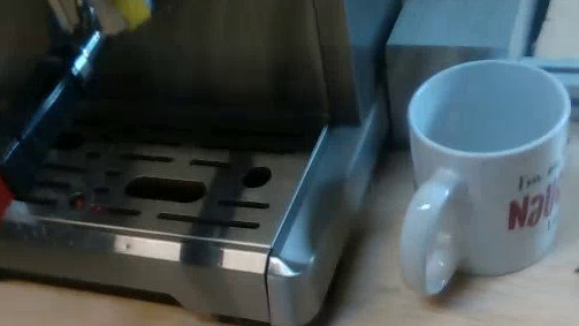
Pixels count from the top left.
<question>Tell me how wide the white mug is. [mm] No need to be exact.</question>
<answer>76 mm</answer>
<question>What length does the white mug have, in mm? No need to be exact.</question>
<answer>120 mm</answer>
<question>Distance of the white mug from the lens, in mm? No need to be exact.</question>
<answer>351 mm</answer>
